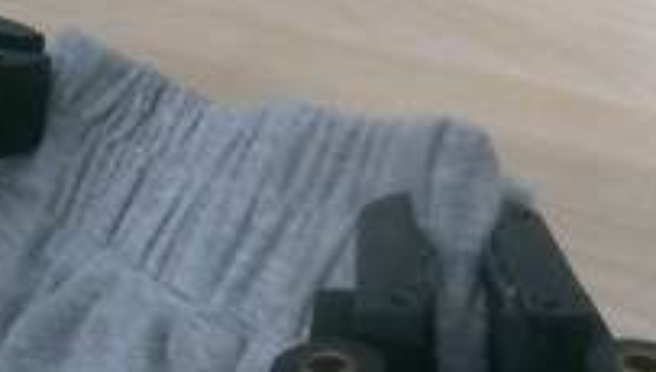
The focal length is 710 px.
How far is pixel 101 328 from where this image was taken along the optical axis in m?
0.17

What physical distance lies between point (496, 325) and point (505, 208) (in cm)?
2.8

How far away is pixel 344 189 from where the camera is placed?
0.15 metres

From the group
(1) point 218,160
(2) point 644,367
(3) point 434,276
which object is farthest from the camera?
(1) point 218,160

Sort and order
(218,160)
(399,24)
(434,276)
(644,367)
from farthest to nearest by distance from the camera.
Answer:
(399,24), (218,160), (434,276), (644,367)

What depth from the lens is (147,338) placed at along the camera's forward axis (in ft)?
0.54

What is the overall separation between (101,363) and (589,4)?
17.5cm

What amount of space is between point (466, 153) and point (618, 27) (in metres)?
0.11

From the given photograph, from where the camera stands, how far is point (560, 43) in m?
0.21

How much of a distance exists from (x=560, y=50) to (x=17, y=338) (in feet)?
0.56

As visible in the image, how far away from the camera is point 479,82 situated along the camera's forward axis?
0.707 feet

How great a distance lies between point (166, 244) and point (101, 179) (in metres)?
0.03

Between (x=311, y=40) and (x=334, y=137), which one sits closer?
(x=334, y=137)

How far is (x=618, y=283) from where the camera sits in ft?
0.55

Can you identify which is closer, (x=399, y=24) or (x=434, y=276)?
(x=434, y=276)

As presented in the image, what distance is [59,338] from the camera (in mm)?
175

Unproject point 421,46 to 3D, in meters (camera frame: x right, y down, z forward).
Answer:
(0.031, -0.046, 0.232)

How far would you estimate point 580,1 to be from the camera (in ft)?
0.72

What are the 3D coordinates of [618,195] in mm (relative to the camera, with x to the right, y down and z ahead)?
(76, 3, 179)

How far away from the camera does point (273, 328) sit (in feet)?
0.48

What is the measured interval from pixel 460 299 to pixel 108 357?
0.10 meters

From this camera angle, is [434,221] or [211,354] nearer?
[434,221]

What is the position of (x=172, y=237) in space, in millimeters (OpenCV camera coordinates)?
(-37, 13, 172)
